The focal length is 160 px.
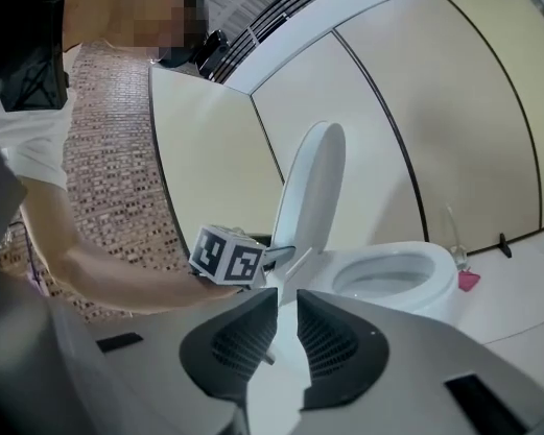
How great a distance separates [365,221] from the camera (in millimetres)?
947

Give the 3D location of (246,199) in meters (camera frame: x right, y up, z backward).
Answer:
(-0.153, 0.107, -0.950)

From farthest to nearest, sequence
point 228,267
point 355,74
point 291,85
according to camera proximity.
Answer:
point 291,85
point 355,74
point 228,267

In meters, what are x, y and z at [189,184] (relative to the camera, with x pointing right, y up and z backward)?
(-0.397, 0.157, -0.711)

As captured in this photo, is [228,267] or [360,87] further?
[360,87]

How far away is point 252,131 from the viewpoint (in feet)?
3.68

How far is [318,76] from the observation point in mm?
829

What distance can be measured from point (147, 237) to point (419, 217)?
8.350 feet

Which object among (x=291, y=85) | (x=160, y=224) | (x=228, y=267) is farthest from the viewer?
(x=160, y=224)

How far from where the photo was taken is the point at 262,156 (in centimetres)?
114.5

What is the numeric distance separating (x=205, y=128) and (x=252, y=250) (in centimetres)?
90.8

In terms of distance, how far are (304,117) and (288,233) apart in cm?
101.8

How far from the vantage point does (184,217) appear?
66.3 cm

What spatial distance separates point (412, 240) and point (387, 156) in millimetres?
549

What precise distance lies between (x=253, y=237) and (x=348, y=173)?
2.811 ft

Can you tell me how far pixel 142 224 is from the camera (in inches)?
63.88

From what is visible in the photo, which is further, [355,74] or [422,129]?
[355,74]

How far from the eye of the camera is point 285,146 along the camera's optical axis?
1.16m

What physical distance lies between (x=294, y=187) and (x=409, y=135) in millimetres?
880

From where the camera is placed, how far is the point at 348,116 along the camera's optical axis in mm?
816

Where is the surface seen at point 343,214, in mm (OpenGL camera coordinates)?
(495, 20, -1036)

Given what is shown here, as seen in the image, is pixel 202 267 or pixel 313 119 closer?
pixel 202 267

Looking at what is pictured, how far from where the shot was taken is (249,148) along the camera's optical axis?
1058 mm
